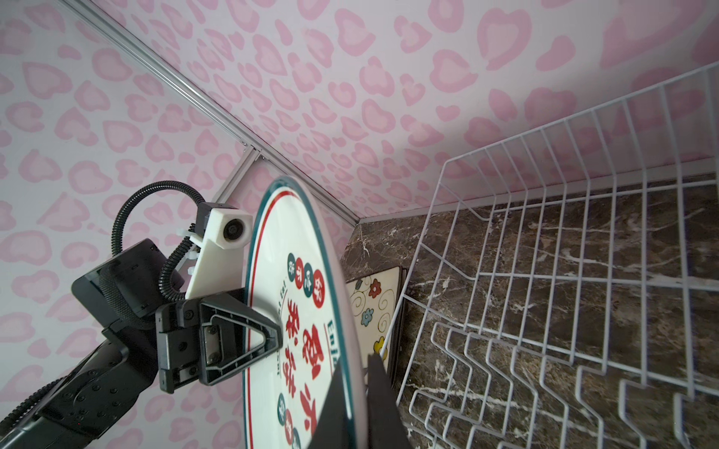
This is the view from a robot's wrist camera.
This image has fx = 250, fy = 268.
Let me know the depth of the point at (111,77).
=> 59.9 centimeters
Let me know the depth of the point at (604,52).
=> 26.6 centimeters
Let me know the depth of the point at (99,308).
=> 23.6 centimeters
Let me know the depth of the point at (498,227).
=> 44.2 centimeters
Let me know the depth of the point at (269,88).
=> 55.3 centimeters
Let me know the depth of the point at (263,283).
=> 21.1 centimeters
